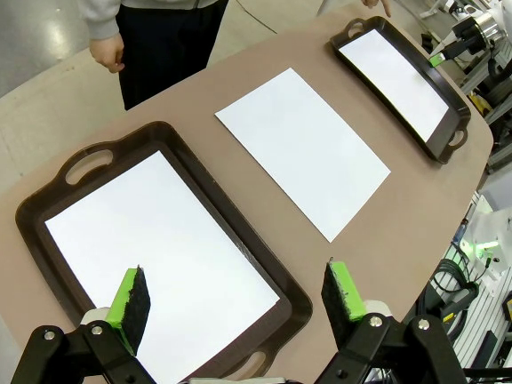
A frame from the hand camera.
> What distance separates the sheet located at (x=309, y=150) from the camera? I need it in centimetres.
56.6 centimetres
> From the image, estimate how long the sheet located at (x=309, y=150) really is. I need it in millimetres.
292 millimetres
